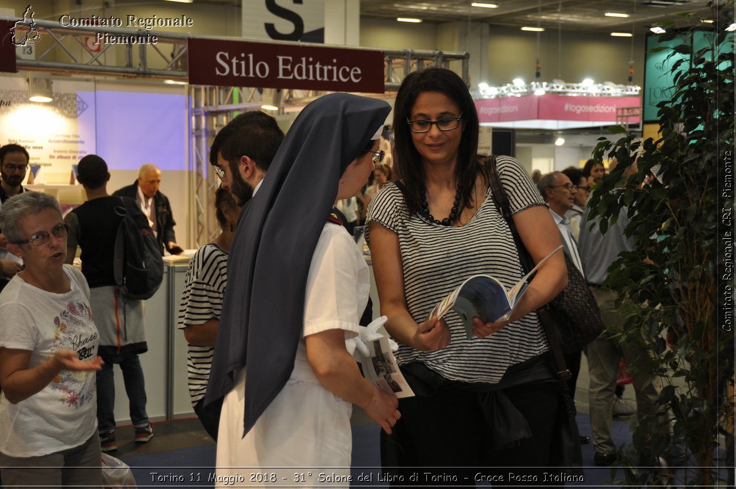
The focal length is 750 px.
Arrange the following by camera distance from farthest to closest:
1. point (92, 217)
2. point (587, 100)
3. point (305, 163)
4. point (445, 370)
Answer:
point (587, 100) → point (92, 217) → point (445, 370) → point (305, 163)

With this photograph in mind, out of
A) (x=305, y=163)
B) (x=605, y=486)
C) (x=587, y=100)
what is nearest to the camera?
(x=305, y=163)

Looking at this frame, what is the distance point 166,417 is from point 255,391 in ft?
14.1

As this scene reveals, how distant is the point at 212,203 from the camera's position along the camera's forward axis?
36.3ft

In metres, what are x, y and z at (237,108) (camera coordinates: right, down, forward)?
(-1.88, -1.96, 10.82)

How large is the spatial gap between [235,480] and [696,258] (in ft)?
4.31

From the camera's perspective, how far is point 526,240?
1.97 m

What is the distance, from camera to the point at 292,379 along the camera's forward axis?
149 cm

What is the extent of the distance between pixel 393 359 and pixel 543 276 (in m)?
0.54

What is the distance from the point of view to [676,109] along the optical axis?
205 centimetres

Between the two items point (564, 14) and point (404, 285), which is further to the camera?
point (564, 14)

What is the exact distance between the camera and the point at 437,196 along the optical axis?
6.77 feet

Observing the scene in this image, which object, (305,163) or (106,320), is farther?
(106,320)

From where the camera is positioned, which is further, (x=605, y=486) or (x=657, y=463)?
(x=605, y=486)

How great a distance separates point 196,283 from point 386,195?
74 centimetres

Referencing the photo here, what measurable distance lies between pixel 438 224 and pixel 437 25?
1320 centimetres

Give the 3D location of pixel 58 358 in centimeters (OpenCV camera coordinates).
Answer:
(-80, 29, 194)

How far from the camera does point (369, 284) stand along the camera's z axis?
61.1 inches

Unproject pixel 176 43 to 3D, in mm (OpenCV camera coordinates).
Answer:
(-1633, -1713, 6414)

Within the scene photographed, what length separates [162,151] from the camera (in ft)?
37.7

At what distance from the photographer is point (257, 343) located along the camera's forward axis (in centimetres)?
144

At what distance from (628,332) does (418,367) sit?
0.68 metres

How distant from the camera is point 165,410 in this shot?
543 centimetres
